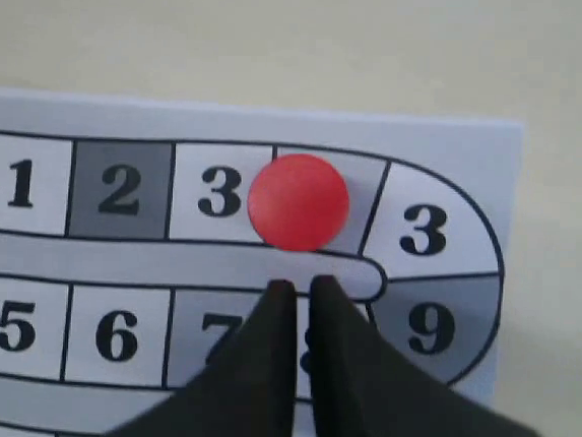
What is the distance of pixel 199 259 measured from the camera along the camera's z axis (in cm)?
22.4

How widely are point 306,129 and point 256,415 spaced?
170 mm

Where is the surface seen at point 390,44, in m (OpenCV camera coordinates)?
(0.044, -0.076, 0.218)

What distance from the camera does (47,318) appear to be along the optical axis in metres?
0.229

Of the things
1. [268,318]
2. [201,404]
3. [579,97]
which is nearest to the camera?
[201,404]

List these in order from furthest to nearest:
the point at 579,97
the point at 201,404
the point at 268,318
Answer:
the point at 579,97, the point at 268,318, the point at 201,404

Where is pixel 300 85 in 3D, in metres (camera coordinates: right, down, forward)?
(0.004, -0.059, 0.221)

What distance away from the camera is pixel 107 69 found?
227 millimetres

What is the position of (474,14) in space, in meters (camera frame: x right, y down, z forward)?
(0.079, -0.088, 0.216)

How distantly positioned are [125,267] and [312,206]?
0.106 meters

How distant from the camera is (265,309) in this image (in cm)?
10.1

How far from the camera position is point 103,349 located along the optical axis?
227mm

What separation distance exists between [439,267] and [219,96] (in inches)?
4.81

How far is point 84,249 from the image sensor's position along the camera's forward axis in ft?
0.747

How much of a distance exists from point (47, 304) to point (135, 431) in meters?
0.194

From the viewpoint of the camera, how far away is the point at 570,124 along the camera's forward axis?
0.698 feet

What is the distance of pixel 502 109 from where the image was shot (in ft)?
0.704

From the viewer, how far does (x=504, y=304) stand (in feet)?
0.706

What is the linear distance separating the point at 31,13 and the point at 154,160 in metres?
0.091

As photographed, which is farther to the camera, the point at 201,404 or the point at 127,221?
the point at 127,221

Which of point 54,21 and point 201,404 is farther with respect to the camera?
point 54,21

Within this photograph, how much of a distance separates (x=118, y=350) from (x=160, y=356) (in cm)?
2.0

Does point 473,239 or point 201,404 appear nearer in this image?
point 201,404
